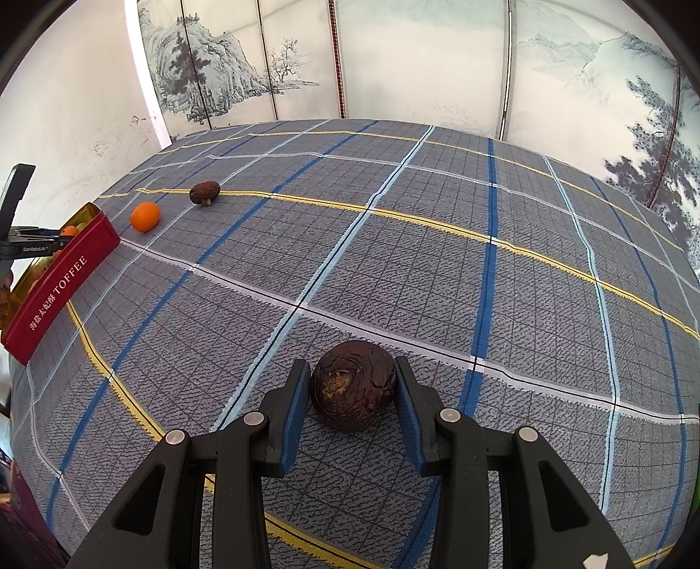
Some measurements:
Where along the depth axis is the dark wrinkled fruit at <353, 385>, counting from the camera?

9.7 cm.

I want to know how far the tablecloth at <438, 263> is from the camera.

17.2 cm.

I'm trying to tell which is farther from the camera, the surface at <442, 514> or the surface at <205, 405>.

The surface at <205, 405>.

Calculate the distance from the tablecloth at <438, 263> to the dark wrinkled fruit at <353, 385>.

11.0 cm.

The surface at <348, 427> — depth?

9.8 cm.

